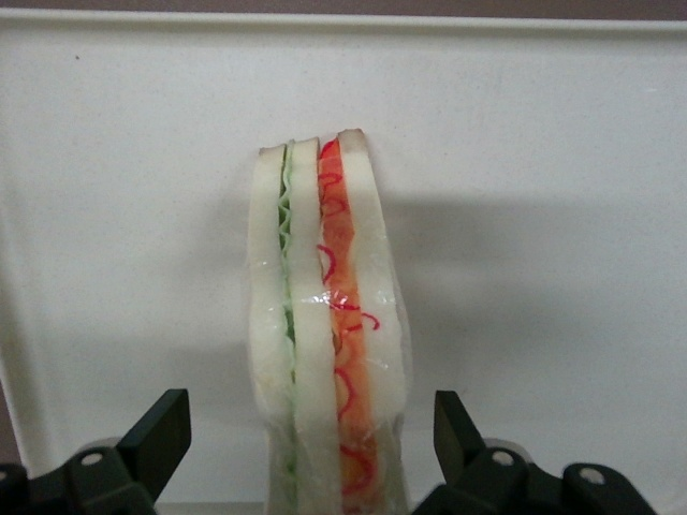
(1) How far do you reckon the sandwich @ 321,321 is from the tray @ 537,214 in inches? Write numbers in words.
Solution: Five inches.
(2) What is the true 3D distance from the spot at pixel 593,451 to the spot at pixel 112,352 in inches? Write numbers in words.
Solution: Ten inches.
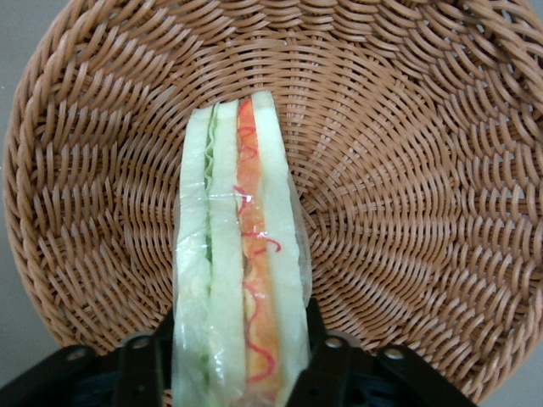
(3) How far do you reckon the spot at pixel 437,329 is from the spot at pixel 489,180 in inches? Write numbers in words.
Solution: Four inches.
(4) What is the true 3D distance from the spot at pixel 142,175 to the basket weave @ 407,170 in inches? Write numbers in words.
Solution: Six inches.
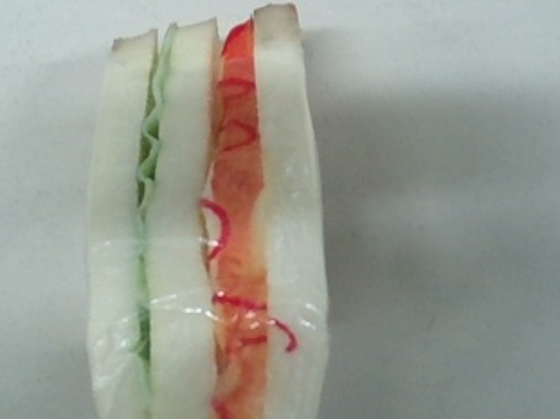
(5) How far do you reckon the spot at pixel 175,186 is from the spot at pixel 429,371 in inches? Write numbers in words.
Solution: Five inches.
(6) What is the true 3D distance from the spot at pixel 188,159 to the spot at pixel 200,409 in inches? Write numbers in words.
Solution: Two inches.
